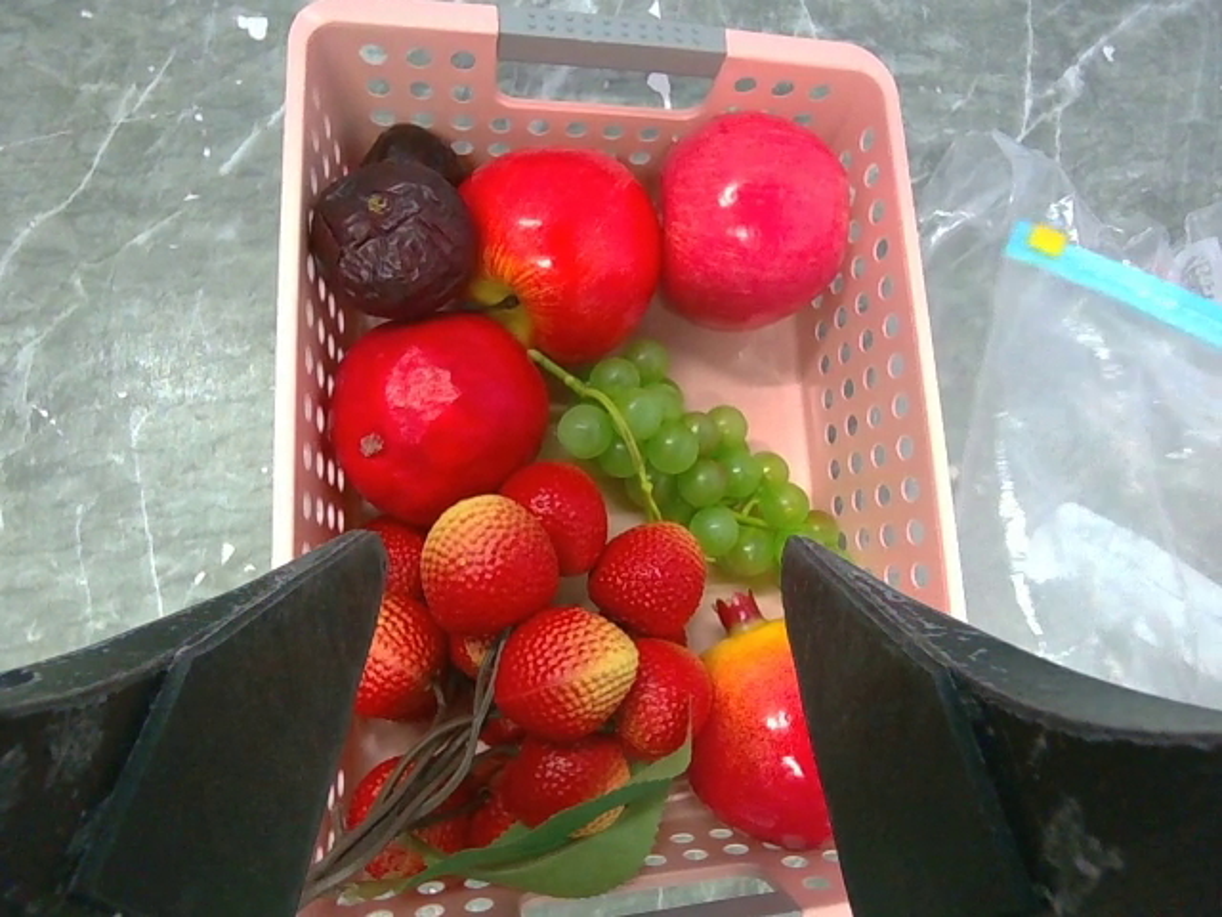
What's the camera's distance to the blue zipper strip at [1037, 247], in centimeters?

It's roughly 36.9 cm from the lens.

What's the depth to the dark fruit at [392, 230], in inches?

It's about 8.6 in away.

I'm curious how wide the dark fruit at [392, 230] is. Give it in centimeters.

It's about 4.7 cm across.

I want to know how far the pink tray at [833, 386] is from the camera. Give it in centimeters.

30.7 cm, roughly.

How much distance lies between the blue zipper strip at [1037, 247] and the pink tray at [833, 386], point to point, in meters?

approx 0.156 m

